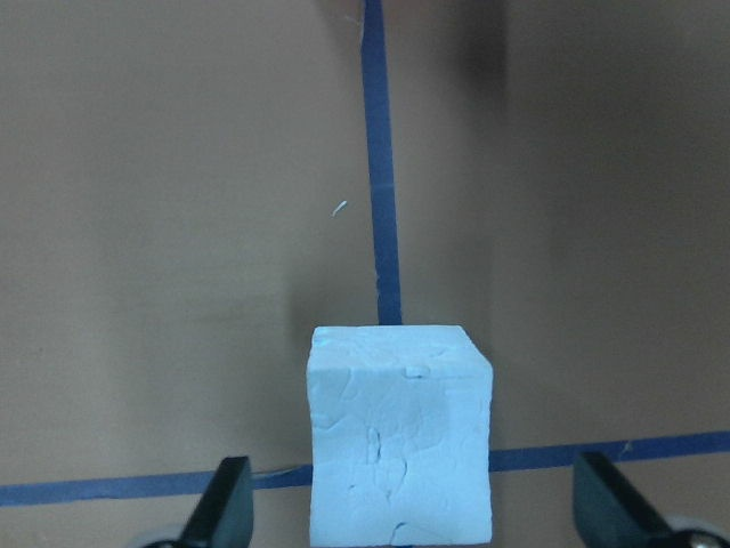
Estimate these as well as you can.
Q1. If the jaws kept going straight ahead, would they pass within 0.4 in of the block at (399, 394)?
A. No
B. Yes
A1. A

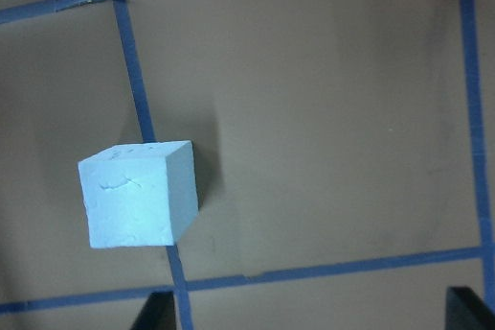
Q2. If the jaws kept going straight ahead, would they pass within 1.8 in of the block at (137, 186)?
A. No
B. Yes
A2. A

